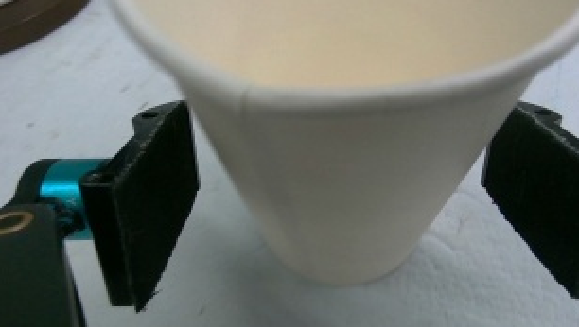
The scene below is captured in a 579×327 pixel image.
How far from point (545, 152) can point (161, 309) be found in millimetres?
104

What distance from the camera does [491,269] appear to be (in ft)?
0.383

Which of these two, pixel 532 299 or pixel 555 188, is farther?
pixel 532 299

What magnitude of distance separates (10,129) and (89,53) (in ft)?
0.156

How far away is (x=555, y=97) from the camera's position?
0.497 ft

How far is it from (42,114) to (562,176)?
0.178 metres

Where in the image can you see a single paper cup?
(362, 91)

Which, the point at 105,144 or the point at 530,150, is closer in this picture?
the point at 530,150

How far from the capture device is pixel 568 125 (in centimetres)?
14.3

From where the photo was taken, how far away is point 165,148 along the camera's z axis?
0.087m

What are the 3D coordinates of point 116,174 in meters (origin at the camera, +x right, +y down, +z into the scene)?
(-0.030, 0.002, 0.072)

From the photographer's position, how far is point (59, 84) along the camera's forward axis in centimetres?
17.8

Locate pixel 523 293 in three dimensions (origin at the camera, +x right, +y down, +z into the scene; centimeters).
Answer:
(6.5, 3.6, 11.2)

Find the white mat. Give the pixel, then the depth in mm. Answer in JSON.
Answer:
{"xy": [496, 318], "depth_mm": 109}

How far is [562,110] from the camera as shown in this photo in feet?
0.484

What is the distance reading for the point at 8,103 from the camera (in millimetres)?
174

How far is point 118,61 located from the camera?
0.603 feet

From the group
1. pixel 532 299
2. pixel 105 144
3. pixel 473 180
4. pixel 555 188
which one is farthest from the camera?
pixel 105 144
